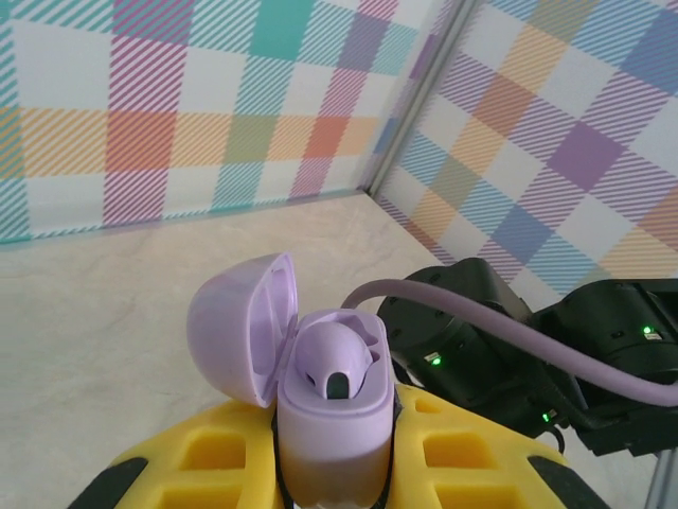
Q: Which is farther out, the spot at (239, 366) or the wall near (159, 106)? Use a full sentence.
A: Between the spot at (239, 366) and the wall near (159, 106), the one lying at greater depth is the wall near (159, 106).
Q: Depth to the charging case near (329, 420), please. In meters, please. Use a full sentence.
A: The camera is separated from the charging case near (329, 420) by 0.062 m.
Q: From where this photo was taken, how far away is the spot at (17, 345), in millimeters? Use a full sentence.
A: From the lens, the spot at (17, 345) is about 416 mm away.
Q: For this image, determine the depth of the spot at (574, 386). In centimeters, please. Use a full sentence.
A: Along the camera's viewing axis, the spot at (574, 386) is 21.7 cm out.
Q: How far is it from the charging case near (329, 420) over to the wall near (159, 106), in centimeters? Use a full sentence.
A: The real-world distance between the charging case near (329, 420) and the wall near (159, 106) is approximately 56.7 cm.
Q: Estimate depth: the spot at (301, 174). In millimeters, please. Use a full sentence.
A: The spot at (301, 174) has a depth from the camera of 818 mm.
